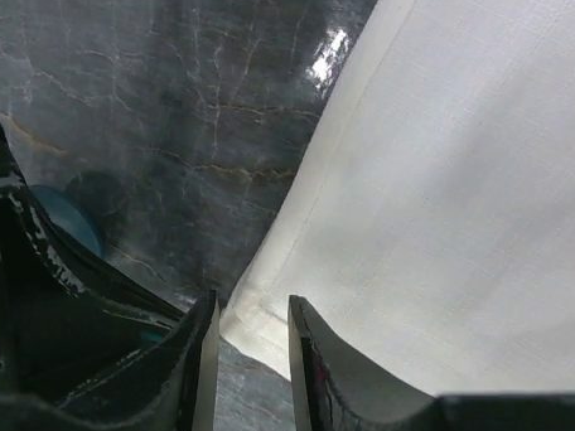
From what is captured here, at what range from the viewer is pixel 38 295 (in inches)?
4.78

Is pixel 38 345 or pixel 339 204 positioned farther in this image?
pixel 339 204

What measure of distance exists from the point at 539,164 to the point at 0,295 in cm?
14.9

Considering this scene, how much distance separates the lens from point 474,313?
16.8 cm

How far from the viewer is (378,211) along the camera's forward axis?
0.556 ft

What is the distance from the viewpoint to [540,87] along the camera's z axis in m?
0.15

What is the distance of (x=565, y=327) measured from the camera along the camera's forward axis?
160 millimetres

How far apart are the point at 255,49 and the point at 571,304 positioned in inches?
5.18

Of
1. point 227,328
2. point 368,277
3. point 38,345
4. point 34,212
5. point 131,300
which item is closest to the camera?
point 34,212

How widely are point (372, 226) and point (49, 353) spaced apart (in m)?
0.11

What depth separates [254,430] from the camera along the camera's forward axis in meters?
0.21

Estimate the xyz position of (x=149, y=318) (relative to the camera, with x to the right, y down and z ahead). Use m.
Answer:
(-0.045, 0.033, 0.157)

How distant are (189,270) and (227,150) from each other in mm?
54

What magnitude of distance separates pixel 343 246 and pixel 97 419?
123mm

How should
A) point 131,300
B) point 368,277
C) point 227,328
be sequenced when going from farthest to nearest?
point 227,328
point 368,277
point 131,300

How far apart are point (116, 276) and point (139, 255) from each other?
46 millimetres

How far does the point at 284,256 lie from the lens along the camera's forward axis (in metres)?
0.19

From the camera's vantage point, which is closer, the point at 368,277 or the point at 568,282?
the point at 568,282

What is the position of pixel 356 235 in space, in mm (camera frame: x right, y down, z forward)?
(24, 7, 175)

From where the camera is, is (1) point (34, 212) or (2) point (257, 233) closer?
(1) point (34, 212)

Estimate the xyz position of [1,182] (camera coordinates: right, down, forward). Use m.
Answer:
(-0.058, -0.007, 0.097)

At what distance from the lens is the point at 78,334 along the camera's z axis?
139mm

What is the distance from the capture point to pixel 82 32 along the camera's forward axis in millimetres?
190
